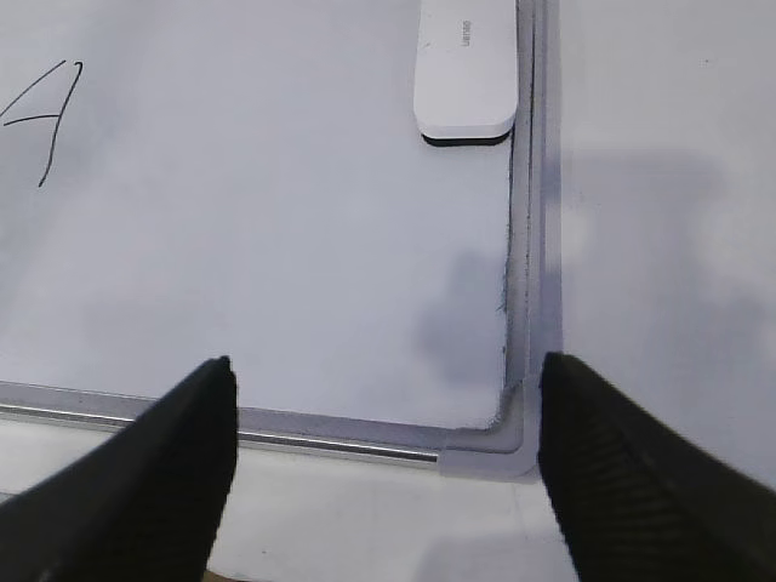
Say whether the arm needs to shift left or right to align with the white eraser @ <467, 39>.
Going by the photo, right.
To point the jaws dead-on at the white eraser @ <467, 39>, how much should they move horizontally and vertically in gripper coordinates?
Move the gripper 2.3 inches right and 1.9 inches up.
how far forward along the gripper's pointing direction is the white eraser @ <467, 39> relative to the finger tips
11.7 inches forward.
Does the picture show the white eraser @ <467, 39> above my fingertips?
Yes.
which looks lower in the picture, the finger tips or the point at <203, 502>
The point at <203, 502> is lower in the picture.
